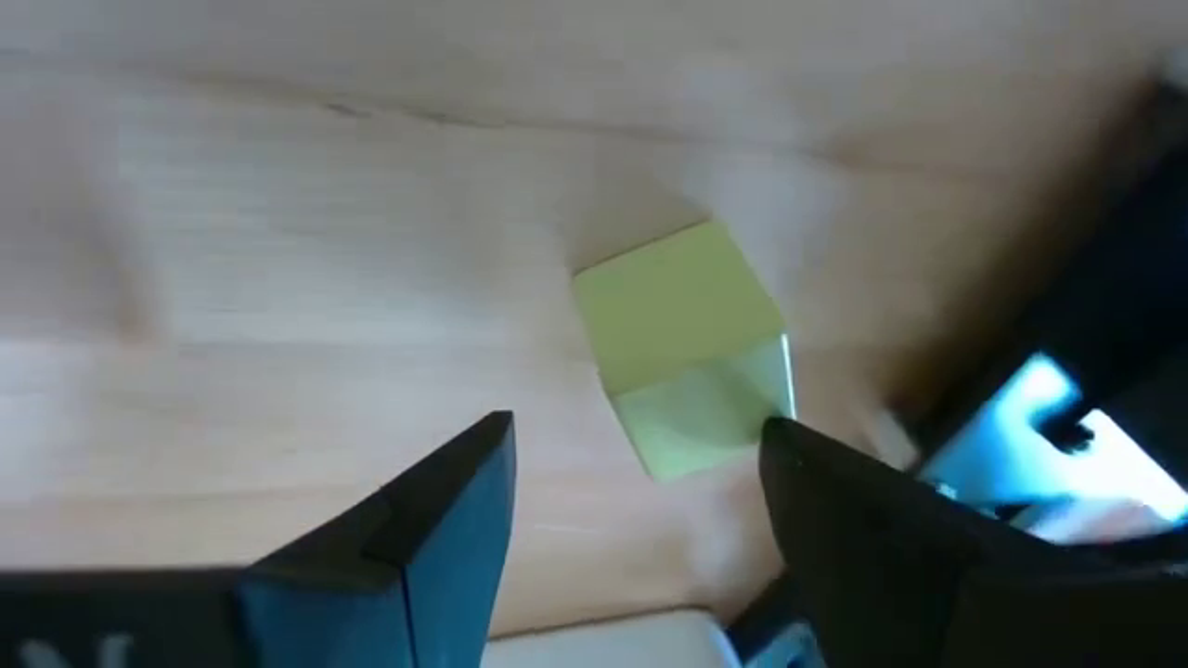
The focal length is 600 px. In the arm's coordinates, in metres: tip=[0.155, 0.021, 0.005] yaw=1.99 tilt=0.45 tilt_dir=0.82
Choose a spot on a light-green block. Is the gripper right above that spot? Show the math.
Light-green block: at (678, 308)
Where the gripper would land: (655, 435)
Gap right in the image ≈ 0.004 m
Gap up in the image ≈ 0.023 m
Image right, in the arm's axes = (cos(yaw), sin(yaw)) = (cos(1.99), sin(1.99)) = (-0.407, 0.913)
Image up, in the arm's axes = (-sin(yaw), cos(yaw)) = (-0.913, -0.407)
Move = gap right * image right + gap up * image up = 0.004 * (-0.407, 0.913) + 0.023 * (-0.913, -0.407) = (-0.023, -0.006) m
Goal = tip + move = (0.155, 0.021) + (-0.023, -0.006) = (0.132, 0.015) m
Distance to move = sqrt((-0.023)^2 + (-0.006)^2) = 0.024 m
Lined up (within 0.02 m)? 0.024 >= 0.02, so no
